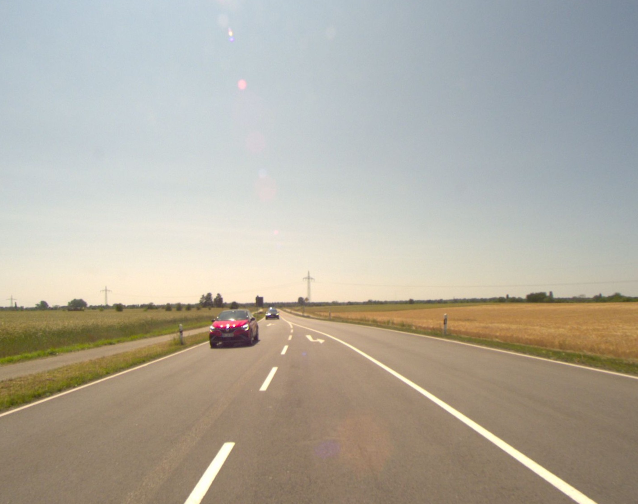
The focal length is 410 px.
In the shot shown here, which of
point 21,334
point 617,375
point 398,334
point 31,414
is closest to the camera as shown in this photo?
point 31,414

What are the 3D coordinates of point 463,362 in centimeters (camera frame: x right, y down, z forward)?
(387, 300, 1098)

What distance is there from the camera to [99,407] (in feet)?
23.1

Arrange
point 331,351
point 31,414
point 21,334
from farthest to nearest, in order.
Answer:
point 21,334
point 331,351
point 31,414

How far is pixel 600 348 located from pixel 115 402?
67.8 ft

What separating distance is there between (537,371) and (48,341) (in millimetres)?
19938

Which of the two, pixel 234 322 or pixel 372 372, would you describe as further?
pixel 234 322

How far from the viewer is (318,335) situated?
2237 cm

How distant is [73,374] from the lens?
35.0ft

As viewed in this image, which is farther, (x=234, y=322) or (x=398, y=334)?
(x=398, y=334)

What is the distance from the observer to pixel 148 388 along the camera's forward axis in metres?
8.63

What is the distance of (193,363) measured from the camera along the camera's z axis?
1264 cm

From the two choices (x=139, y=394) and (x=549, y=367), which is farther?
(x=549, y=367)

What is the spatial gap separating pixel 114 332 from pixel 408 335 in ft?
59.4

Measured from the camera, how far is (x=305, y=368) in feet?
35.5

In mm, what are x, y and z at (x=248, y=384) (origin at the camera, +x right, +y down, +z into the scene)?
(-1583, 2948, 8720)

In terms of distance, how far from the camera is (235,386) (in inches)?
339

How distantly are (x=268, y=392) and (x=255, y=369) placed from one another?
3211 millimetres

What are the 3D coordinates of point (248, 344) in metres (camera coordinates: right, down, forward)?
(-3.07, 3.98, 16.97)

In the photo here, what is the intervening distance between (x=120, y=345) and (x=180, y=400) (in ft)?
51.8

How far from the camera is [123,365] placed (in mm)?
12013

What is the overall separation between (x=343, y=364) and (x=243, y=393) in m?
4.00

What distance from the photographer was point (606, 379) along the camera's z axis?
8162 millimetres
